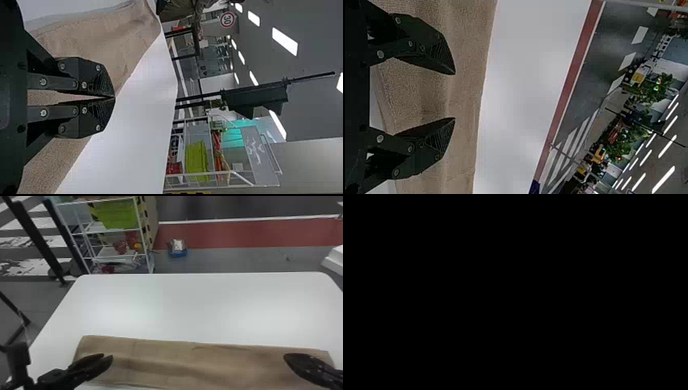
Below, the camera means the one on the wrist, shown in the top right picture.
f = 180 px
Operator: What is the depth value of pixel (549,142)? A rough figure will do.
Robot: About 3.79 metres
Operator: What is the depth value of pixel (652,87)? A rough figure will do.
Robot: About 7.71 metres
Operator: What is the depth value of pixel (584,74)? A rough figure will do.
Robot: About 3.48 metres
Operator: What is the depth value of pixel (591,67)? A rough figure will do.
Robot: About 3.62 metres
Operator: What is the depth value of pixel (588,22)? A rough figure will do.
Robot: About 2.53 metres
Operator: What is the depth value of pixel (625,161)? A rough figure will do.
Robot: About 10.01 metres
